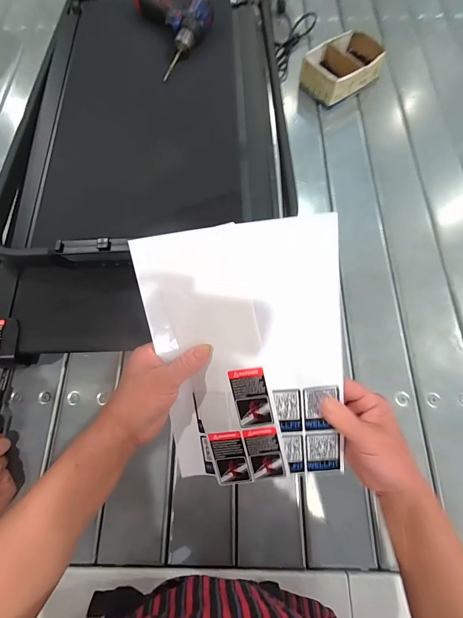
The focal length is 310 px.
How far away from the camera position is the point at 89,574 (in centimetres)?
44.5

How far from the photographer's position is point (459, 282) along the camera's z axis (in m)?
0.631

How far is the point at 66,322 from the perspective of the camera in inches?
22.81

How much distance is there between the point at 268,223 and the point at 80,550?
0.521m

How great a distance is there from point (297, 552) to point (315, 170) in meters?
0.731

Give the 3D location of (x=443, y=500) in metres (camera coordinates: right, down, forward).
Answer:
(0.316, 0.285, 0.467)

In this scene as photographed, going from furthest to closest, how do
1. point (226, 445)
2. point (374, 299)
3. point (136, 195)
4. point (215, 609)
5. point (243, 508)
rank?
point (136, 195)
point (374, 299)
point (243, 508)
point (226, 445)
point (215, 609)

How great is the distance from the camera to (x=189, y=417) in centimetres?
32.9

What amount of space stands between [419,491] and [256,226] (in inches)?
10.58

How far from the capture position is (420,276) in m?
0.585

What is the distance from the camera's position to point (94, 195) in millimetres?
643

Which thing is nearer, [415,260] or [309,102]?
[415,260]

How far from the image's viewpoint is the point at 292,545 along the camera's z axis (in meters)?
0.453

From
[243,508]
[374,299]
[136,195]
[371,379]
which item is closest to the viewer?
[243,508]

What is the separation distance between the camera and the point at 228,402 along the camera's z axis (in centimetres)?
31.4

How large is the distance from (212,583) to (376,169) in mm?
785

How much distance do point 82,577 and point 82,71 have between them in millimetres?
1003

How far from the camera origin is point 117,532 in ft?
1.523

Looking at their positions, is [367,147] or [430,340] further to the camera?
[367,147]

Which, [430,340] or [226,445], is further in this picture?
[430,340]

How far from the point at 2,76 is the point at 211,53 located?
61.2 centimetres

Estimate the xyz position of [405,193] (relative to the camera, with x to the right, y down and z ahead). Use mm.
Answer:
(366, -243, 661)

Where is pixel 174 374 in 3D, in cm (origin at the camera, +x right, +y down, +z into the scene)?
(-5.2, 5.9, 28.3)
